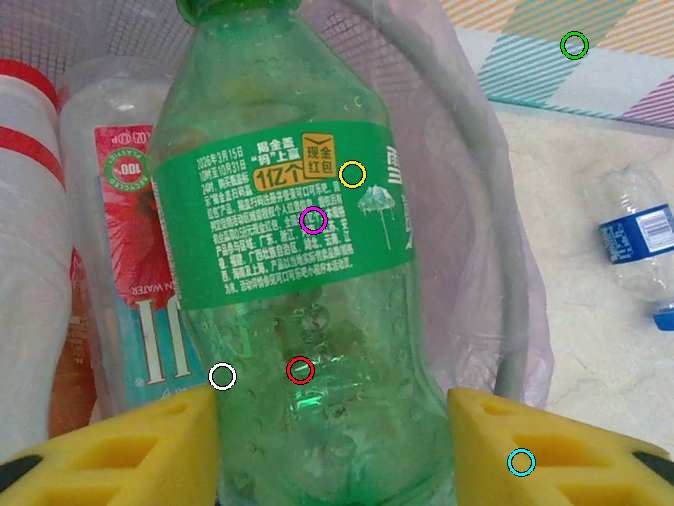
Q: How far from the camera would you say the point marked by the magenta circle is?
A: 7.9 cm.
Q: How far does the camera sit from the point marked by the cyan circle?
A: 6.1 cm.
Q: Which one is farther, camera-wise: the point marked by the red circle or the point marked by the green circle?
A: The point marked by the green circle.
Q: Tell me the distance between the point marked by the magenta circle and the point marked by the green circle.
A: 41.6 cm.
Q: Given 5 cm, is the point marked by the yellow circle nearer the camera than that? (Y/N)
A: N.
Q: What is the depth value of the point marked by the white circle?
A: 8.4 cm.
